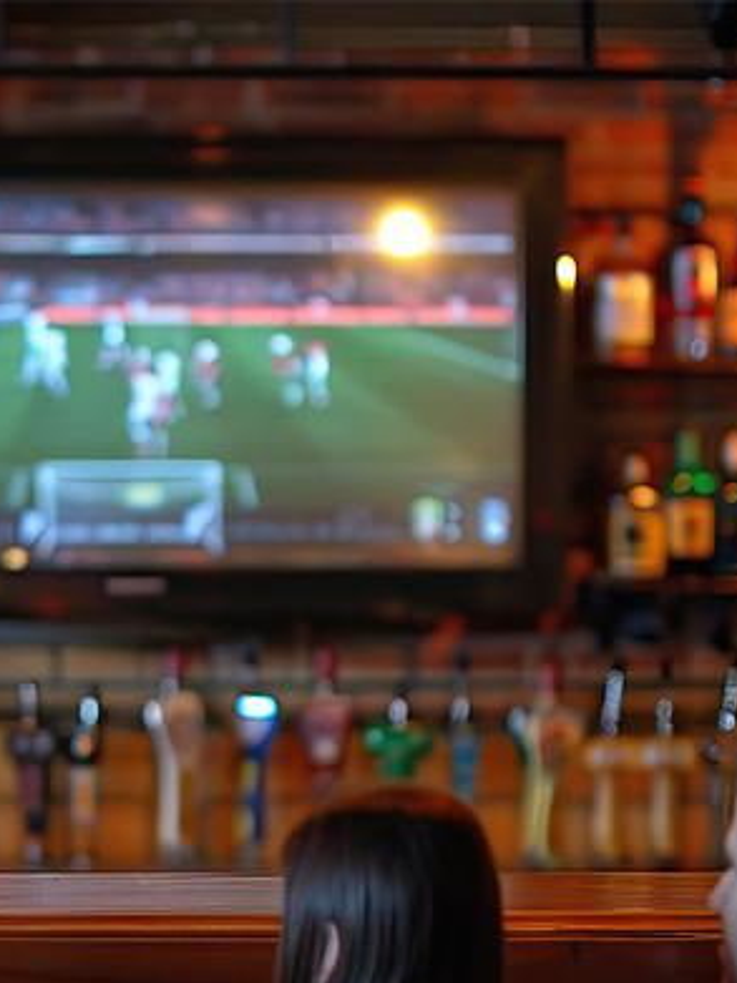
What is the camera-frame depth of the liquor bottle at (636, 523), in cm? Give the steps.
Edges: (636, 452), (636, 580)
Real size across the line of sight ≈ 25.6 cm
Apparent size = 580 - 452 = 128 px
Focal length ≈ 2290 px
Distance = focal length · real size / apparent size = 2290 · 25.6 / 128 = 458.0 cm
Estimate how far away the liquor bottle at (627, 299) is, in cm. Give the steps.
Edges: (624, 215), (623, 363)
Real size across the line of sight ≈ 29.4 cm
Apparent size = √((624 - 623)² + (363 - 215)²) = 148 px
Distance = focal length · real size / apparent size = 2290 · 29.4 / 148 = 454.9 cm
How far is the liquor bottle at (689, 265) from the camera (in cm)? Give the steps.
Edges: (692, 190), (692, 361)
Real size across the line of sight ≈ 34.3 cm
Apparent size = 361 - 190 = 171 px
Distance = focal length · real size / apparent size = 2290 · 34.3 / 171 = 459.3 cm
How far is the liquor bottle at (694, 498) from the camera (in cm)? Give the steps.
Edges: (691, 429), (688, 568)
Real size across the line of sight ≈ 27.9 cm
Apparent size = √((691 - 688)² + (568 - 429)²) = 139 px
Distance = focal length · real size / apparent size = 2290 · 27.9 / 139 = 459.6 cm
